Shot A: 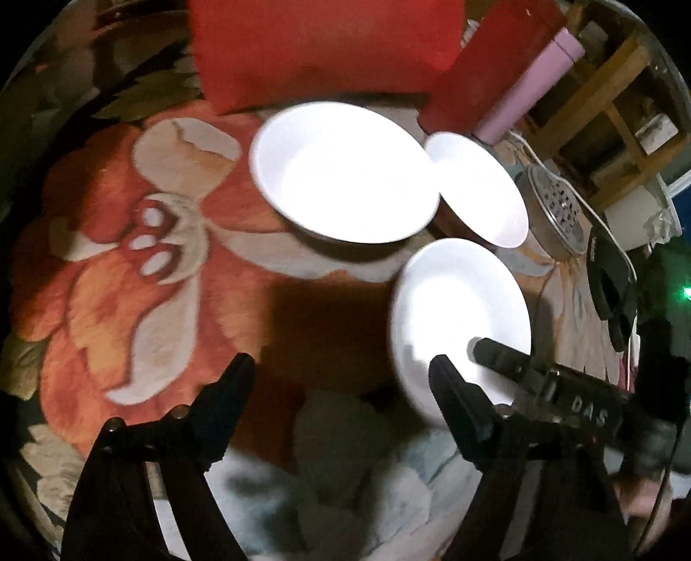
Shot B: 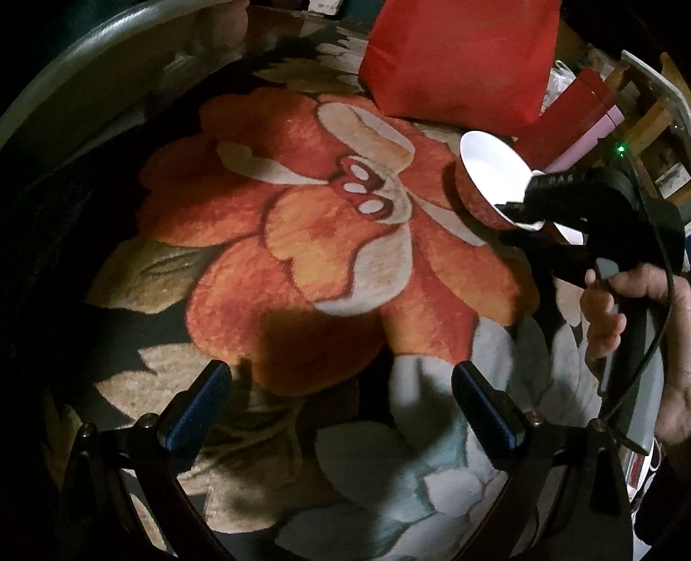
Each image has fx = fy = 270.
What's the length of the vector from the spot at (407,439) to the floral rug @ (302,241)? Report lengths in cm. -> 14.6
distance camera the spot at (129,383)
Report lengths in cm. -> 11.1
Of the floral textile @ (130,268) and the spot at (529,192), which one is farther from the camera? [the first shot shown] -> spot at (529,192)
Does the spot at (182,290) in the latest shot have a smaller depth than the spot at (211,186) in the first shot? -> Yes.
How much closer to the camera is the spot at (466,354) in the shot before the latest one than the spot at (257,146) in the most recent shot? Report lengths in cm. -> 2.7
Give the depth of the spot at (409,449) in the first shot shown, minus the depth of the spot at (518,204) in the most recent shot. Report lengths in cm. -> -2.4
